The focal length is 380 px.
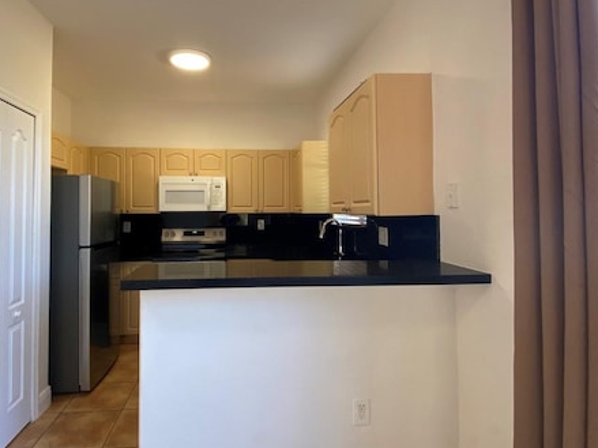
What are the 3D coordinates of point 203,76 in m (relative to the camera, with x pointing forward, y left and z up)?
(3.34, 0.87, 1.34)

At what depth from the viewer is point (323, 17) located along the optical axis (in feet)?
7.76

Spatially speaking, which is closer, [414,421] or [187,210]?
[414,421]

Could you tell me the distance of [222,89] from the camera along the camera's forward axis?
370cm

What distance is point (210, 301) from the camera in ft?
5.13

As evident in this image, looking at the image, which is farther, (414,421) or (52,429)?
(52,429)

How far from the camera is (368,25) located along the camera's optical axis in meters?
2.51

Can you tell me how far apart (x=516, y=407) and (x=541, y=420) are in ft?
0.21

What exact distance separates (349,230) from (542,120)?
177 centimetres

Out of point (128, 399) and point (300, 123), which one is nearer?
point (128, 399)

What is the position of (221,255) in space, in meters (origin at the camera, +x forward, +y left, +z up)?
(3.83, 0.80, -0.31)

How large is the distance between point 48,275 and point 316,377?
6.03ft

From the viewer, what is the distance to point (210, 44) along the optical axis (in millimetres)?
2642

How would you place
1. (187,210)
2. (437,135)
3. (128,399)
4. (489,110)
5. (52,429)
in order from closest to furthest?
(489,110)
(437,135)
(52,429)
(128,399)
(187,210)

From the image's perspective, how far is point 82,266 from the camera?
2.56 meters

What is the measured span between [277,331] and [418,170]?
3.25 feet

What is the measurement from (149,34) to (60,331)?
2.14m

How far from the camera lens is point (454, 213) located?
1782 millimetres

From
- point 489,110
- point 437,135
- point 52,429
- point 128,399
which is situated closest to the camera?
point 489,110

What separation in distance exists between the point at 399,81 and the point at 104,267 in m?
2.43

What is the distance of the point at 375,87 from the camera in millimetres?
1805

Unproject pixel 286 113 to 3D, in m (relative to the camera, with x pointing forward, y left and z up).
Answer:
(4.35, 0.16, 1.27)

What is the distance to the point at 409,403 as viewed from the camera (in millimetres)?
1782
